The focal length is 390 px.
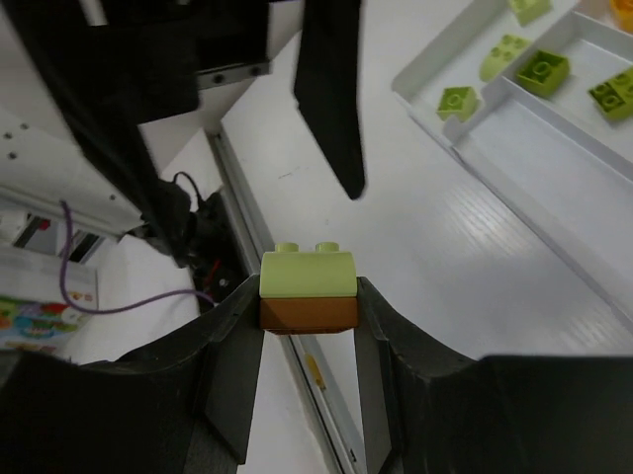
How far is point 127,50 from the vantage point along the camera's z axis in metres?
0.153

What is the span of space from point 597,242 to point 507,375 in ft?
1.123

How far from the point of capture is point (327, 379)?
0.421m

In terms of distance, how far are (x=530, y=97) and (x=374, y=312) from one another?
348mm

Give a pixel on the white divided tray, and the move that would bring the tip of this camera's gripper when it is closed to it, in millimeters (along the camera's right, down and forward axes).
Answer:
[534,138], offset (206, -111, 220)

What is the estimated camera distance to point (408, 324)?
96 mm

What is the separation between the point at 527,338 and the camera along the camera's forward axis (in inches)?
12.54

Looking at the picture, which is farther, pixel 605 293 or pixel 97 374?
pixel 605 293

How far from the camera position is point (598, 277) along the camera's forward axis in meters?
0.300

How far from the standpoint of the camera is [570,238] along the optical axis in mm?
321

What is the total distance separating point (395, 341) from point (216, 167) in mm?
663

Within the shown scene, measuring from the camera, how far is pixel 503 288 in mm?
343

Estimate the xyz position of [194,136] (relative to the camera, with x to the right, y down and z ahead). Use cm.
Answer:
(-26.6, -19.9, 78.8)

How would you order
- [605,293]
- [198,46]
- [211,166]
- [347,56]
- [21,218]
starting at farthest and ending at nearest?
[21,218], [211,166], [605,293], [198,46], [347,56]

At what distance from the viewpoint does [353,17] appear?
16.0 centimetres

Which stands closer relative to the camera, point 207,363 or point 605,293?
point 207,363

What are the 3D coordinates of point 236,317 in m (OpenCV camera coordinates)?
(-0.023, 0.021, 0.099)

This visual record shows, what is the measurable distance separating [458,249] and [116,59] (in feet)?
1.063
